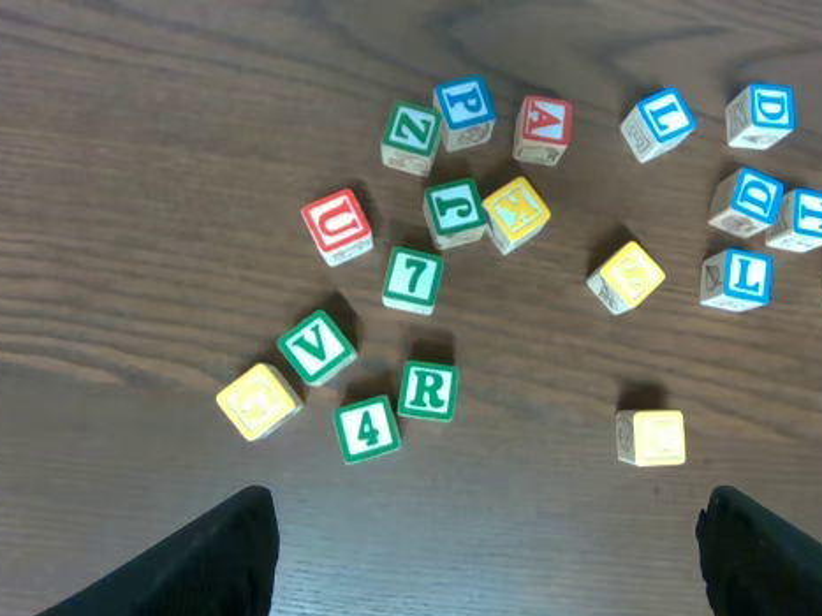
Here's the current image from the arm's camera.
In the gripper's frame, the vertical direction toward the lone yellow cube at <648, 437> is down.
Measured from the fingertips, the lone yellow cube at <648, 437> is 24.9 cm away.
